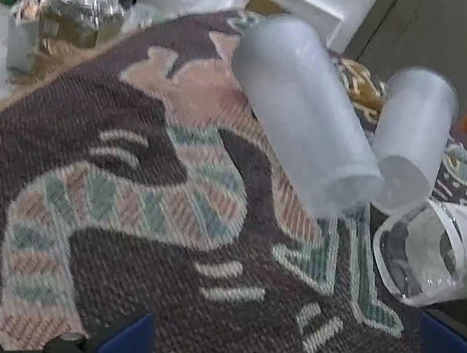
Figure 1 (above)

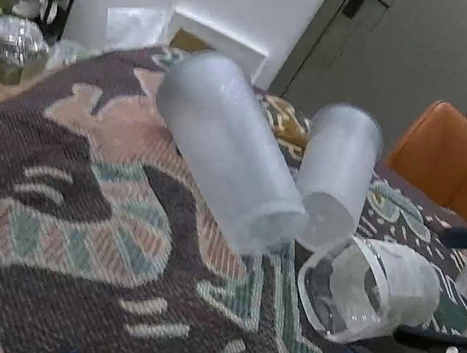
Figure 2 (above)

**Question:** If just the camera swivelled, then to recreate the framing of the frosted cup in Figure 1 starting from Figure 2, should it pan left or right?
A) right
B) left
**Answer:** B

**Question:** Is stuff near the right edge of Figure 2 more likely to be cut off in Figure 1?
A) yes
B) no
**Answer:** A

